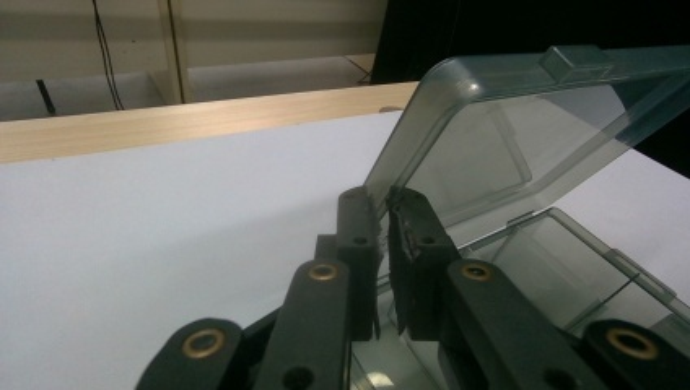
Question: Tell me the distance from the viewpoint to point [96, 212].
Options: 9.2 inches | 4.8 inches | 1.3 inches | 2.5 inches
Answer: 9.2 inches

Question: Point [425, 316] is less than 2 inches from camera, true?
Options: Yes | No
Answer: No

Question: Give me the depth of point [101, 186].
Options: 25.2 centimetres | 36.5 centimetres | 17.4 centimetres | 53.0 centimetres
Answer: 25.2 centimetres

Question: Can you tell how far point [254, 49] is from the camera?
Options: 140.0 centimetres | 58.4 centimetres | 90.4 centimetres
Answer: 140.0 centimetres

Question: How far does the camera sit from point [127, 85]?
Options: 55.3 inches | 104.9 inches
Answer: 55.3 inches

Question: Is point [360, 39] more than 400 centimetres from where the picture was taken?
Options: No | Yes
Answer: No

